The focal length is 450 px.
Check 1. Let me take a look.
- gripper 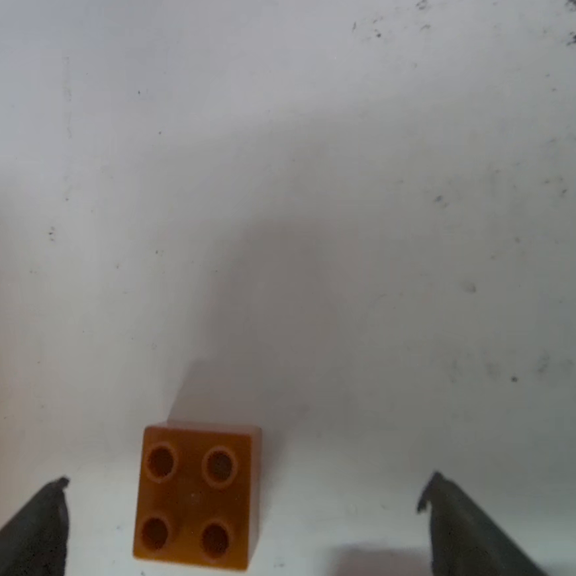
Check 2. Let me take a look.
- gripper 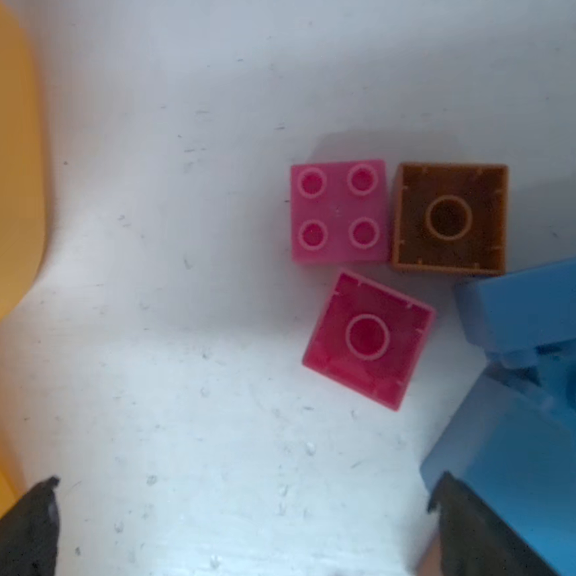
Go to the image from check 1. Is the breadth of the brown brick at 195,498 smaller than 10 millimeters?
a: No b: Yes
a: No
